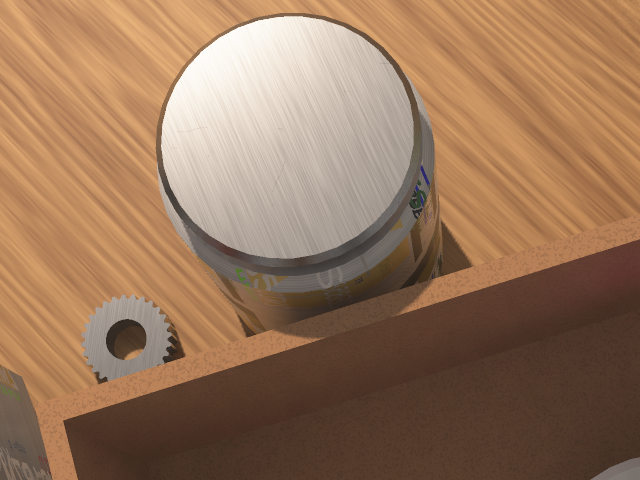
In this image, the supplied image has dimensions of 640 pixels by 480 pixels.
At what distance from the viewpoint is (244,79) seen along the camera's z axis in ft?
1.43

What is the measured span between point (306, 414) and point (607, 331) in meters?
0.11

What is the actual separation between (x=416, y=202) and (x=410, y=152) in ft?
0.07

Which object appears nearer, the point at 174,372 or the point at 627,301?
the point at 174,372

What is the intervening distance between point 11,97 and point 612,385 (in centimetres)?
25.5

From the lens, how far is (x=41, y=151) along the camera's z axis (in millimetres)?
590

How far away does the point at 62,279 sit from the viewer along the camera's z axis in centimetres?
57.7

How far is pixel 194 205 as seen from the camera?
42.9cm

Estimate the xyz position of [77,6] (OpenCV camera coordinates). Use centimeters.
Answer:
(-9.6, -9.2, 60.4)

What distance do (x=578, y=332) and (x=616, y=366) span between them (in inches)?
0.71

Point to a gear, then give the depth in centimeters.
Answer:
(123,319), 55.7 centimeters

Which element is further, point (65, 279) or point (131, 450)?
point (65, 279)

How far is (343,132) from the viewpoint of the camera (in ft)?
1.41

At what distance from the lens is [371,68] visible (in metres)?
0.43

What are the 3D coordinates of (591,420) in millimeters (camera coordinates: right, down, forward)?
(96, 64, 541)

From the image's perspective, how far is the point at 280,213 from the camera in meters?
0.43

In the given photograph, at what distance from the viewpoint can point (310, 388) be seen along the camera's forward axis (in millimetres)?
507
